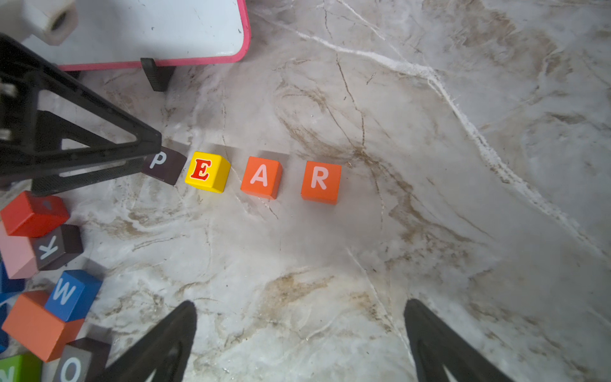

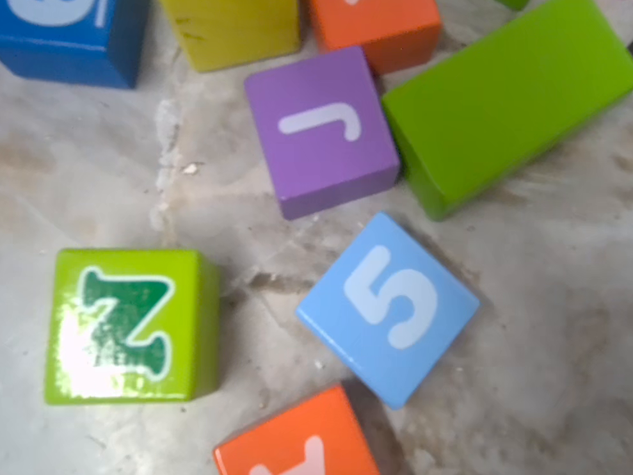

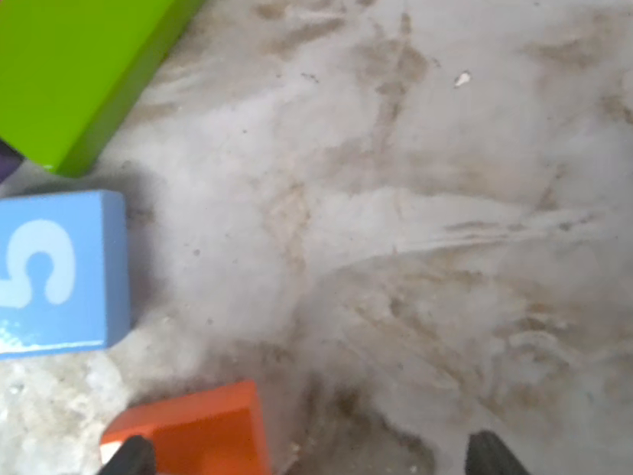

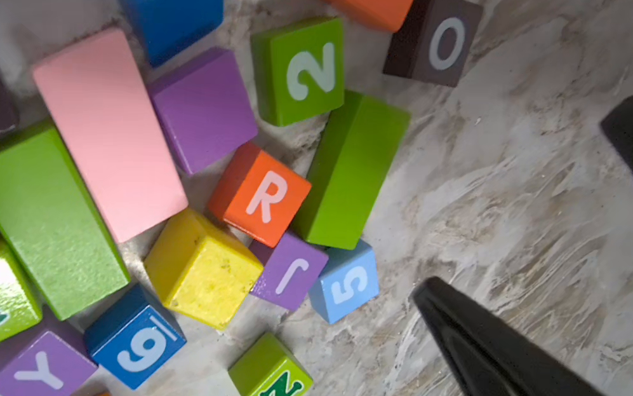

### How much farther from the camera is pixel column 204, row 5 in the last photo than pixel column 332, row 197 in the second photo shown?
2.7 cm

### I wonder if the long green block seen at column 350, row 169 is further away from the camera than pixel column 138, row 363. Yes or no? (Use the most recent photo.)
yes

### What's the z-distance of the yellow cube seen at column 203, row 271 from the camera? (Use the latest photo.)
~14.2 cm

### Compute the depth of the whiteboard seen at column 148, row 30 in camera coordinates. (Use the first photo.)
~21.0 cm

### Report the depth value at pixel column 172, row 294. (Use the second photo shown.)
~8.8 cm

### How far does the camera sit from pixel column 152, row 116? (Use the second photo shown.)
~11.9 cm

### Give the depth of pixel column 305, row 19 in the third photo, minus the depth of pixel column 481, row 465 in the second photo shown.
2.1 cm

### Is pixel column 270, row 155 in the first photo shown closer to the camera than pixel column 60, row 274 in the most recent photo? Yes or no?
no

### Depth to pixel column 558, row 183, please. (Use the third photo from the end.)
~11.2 cm

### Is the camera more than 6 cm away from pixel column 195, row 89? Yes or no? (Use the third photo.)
yes

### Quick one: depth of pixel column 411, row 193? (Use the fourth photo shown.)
~23.7 cm

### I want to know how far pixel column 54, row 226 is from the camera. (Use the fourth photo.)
~11.9 cm

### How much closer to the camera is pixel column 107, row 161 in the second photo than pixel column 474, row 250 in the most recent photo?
17.1 cm

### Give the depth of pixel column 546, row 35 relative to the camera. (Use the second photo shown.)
~10.6 cm

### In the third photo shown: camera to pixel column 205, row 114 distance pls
~11.7 cm

